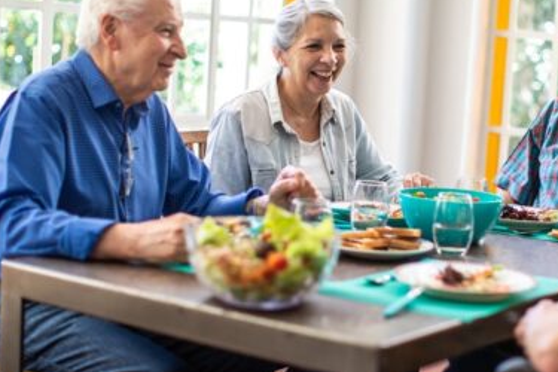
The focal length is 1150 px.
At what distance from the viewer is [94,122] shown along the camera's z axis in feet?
8.08

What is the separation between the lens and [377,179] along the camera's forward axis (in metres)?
3.37

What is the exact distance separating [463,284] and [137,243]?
0.58m

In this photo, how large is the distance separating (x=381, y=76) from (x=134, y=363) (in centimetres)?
259

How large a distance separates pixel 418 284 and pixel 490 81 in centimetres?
287

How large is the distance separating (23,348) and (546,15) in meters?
3.03

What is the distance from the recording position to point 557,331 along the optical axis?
65.3 inches

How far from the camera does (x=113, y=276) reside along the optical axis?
6.47 feet

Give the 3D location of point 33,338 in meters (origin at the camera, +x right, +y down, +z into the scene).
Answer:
(-0.49, 0.31, 2.33)

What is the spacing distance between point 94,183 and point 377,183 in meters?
0.61

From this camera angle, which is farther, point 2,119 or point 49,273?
point 2,119

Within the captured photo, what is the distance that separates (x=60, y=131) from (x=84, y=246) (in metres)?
0.39

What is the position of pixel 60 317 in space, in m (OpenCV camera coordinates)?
(-0.43, 0.26, 2.29)

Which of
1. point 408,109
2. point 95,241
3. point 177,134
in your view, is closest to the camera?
point 95,241

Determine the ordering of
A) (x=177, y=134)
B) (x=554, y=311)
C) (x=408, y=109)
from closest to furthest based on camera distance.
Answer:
(x=554, y=311)
(x=177, y=134)
(x=408, y=109)

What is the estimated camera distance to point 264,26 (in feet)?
14.4

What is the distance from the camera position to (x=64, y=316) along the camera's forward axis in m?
2.29

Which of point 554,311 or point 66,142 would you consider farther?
point 66,142

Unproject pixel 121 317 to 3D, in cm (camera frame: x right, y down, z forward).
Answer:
(-26, 21, 189)

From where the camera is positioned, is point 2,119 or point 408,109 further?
point 408,109

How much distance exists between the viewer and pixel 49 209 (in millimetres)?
2247

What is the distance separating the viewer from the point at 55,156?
2.32 m

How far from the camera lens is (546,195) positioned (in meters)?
3.39
